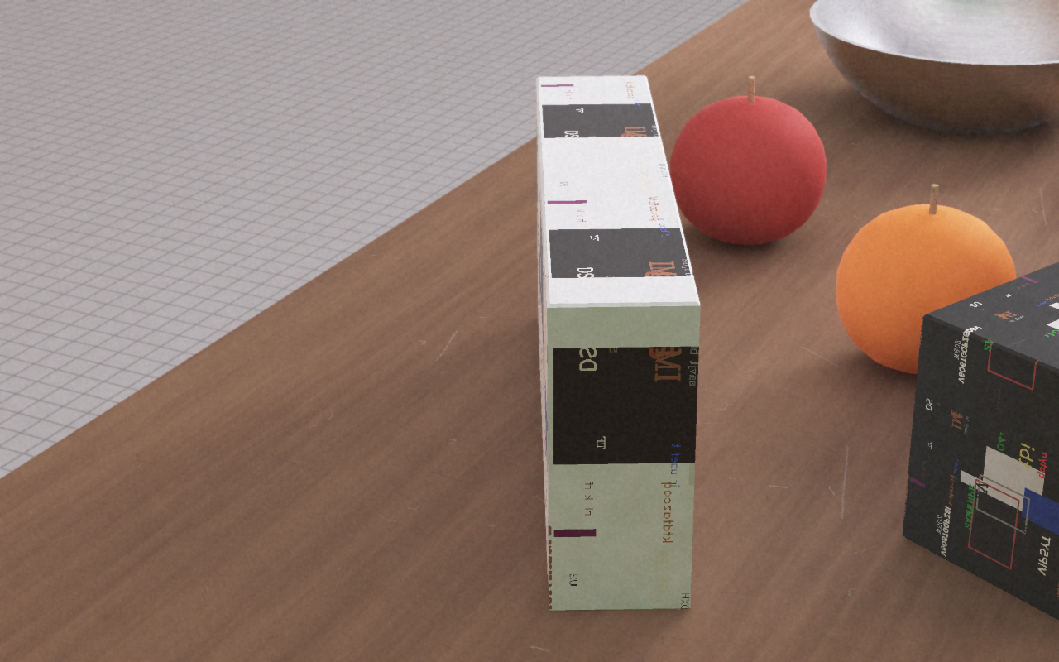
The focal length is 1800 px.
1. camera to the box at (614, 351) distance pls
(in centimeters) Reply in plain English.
The camera is separated from the box at (614, 351) by 46.5 centimetres.
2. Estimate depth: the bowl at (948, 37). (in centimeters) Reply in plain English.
From the lens, the bowl at (948, 37) is about 94.0 centimetres away.
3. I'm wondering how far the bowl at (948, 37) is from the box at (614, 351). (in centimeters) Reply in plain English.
Going straight from the box at (614, 351) to the bowl at (948, 37) covers 53.8 centimetres.
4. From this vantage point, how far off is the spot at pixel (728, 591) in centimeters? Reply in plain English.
Seen from the camera, the spot at pixel (728, 591) lies at a depth of 50.8 centimetres.
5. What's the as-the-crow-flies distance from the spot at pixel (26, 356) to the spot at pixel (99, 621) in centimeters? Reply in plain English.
The segment joining the spot at pixel (26, 356) and the spot at pixel (99, 621) has a length of 169.0 centimetres.
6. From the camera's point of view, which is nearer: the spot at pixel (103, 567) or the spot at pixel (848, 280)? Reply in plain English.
Looking at the spot at pixel (103, 567) and the spot at pixel (848, 280), what sits nearer the lens is the spot at pixel (103, 567).
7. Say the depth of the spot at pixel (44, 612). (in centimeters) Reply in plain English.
The spot at pixel (44, 612) appears at a camera distance of 50.1 centimetres.
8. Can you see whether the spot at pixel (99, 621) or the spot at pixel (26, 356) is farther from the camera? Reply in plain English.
When the spot at pixel (99, 621) and the spot at pixel (26, 356) are compared by camera distance, the farther is the spot at pixel (26, 356).
